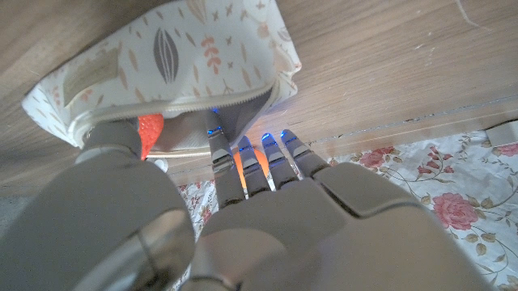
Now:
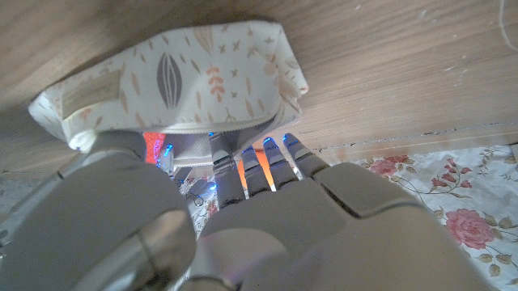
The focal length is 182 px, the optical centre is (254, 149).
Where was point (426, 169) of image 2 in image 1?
[412, 158]
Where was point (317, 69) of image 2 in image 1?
[298, 49]
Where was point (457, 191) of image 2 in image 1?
[441, 177]
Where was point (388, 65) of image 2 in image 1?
[363, 44]
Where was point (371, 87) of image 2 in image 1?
[351, 69]
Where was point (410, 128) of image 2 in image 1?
[392, 115]
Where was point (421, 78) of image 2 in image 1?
[395, 58]
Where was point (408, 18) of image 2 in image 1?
out of view
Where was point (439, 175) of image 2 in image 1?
[424, 162]
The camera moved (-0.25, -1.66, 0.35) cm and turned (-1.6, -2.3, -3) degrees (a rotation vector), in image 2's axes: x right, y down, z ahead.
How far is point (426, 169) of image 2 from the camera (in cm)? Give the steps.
Match in image 1: (412, 158)
Lens distortion: small
Corrected for the turn = (412, 158) rotated by (1.6, 2.3, 3) degrees = (424, 162)
Parallax in y = 162 - 169 = -7 px, too small to triangulate
Depth by eye ≈ 48.3 cm
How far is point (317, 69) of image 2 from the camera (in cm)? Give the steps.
Match in image 1: (298, 49)
Lens distortion: small, but non-square pixels can throw off triangulation
Depth by eye ≈ 11.8 cm
